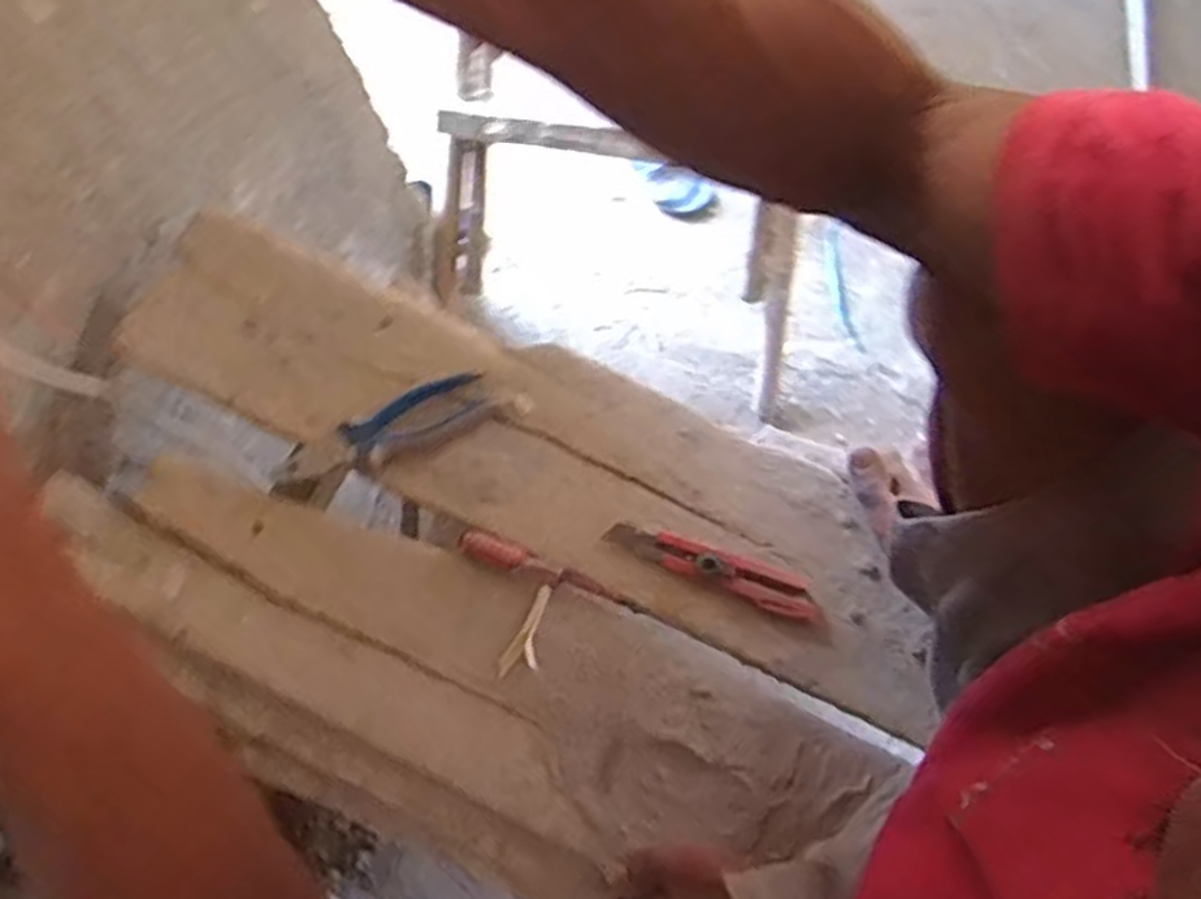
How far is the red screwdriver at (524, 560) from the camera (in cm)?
74.1
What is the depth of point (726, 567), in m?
0.715
